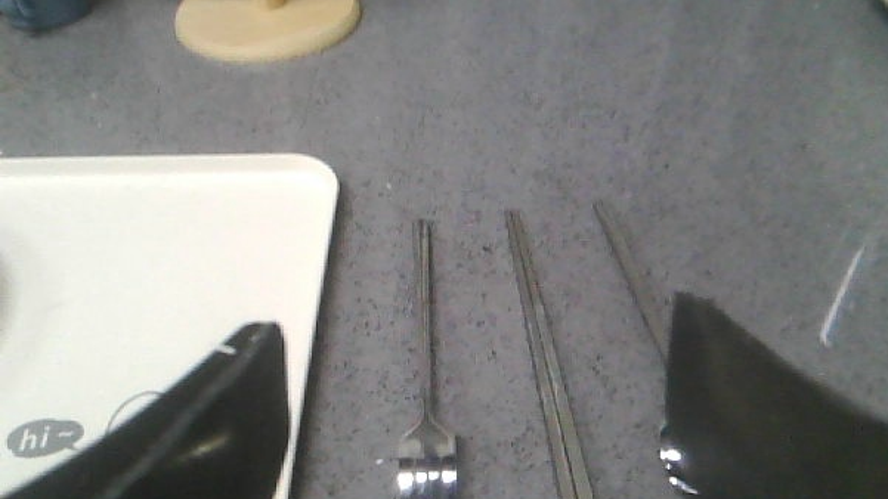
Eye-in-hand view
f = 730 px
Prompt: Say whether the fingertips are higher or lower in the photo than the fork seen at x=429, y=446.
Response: higher

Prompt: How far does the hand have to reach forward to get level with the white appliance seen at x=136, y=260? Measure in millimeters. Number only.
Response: 256

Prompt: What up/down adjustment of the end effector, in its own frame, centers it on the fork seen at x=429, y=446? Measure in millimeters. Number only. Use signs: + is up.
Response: -144

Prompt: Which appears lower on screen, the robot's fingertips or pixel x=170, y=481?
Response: pixel x=170, y=481

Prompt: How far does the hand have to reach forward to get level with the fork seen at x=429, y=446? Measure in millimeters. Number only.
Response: 147

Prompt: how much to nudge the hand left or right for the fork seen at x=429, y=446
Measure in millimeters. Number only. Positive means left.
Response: 20

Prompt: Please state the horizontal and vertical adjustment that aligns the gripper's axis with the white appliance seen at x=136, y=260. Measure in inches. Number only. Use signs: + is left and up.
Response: [7.3, -4.5]

